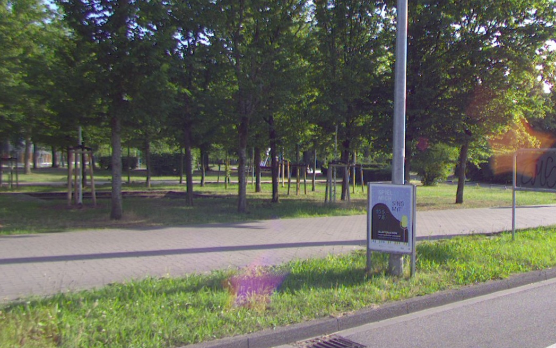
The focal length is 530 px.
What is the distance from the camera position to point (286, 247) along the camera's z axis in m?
8.32

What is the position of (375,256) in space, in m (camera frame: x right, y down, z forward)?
(1.40, 1.14, 7.44)

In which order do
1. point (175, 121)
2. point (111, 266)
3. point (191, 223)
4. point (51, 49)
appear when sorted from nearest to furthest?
1. point (111, 266)
2. point (191, 223)
3. point (51, 49)
4. point (175, 121)

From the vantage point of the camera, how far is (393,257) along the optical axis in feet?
22.1

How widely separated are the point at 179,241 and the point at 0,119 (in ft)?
62.4

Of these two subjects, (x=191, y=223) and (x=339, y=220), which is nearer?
(x=191, y=223)

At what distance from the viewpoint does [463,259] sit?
24.8ft

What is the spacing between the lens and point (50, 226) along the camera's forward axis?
10.1m

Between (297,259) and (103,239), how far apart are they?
10.8ft

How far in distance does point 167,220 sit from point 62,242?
2.96 metres

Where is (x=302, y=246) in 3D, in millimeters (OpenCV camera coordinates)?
(404, 1109, 8334)

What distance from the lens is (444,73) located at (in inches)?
700

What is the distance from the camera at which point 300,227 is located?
10.4 m

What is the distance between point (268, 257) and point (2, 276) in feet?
10.2

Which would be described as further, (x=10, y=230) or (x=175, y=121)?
(x=175, y=121)

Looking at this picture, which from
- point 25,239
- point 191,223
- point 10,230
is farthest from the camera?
point 191,223

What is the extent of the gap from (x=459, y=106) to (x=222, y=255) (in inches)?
411

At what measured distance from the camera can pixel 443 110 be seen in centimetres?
1574

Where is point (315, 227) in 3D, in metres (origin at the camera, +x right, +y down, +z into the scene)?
(0.78, 1.02, 10.47)

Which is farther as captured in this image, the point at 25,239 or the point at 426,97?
the point at 426,97

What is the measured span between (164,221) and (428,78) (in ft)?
28.3

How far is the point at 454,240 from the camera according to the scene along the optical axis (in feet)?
28.5

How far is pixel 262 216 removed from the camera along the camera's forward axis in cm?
1224
